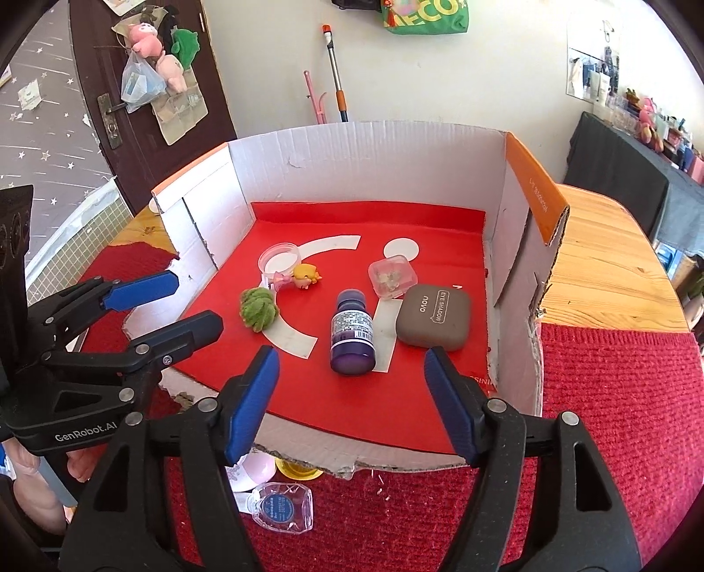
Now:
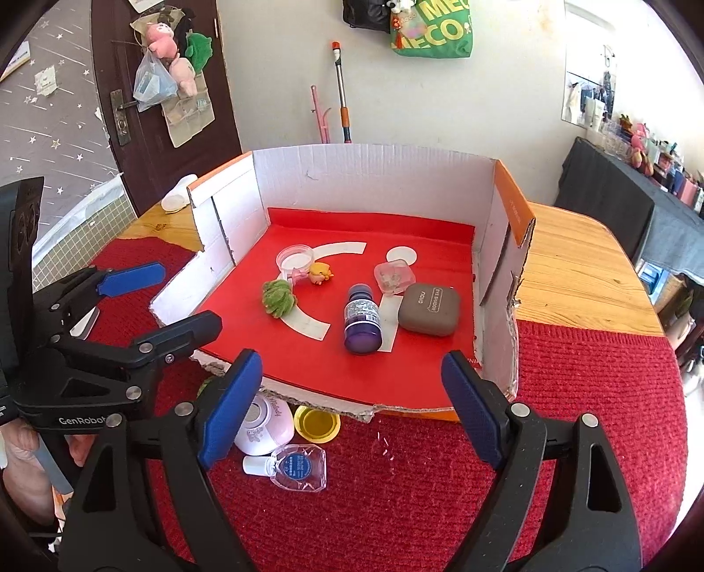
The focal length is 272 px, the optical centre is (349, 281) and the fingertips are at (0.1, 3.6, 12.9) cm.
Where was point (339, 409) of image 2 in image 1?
[318, 459]
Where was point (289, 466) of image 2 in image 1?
[270, 507]
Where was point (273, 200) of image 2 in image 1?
[256, 194]
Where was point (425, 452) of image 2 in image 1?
[426, 491]
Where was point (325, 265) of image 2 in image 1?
[311, 266]
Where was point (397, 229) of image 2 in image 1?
[396, 218]
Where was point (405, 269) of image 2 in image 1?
[406, 266]
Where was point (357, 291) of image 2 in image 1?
[346, 298]
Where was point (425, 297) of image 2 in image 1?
[428, 302]
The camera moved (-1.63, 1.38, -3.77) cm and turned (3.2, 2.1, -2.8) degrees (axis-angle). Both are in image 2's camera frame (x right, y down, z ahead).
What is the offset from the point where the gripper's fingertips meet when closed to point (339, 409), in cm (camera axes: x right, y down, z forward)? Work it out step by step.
In image 1: (318, 459)
Lens distortion: too large to triangulate
Depth ≈ 12.6 cm
Right of the camera ≈ -0.5 cm
Down from the camera ≈ 6.5 cm
From the fingertips = (right, down, depth) - fingertips = (-0.5, 6.5, 12.6) - (0.1, 3.6, 12.9) = (-0.6, 2.9, -0.3) cm
Between the fingers? no
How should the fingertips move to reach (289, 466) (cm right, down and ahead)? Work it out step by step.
In image 1: (270, 507)
Lens distortion: too large to triangulate
Depth ≈ 13.3 cm
Right of the camera ≈ -3.6 cm
Down from the camera ≈ 11.1 cm
From the fingertips = (right, down, depth) - fingertips = (-3.6, 11.1, 13.3) - (0.1, 3.6, 12.9) = (-3.7, 7.5, 0.4) cm
Between the fingers? no
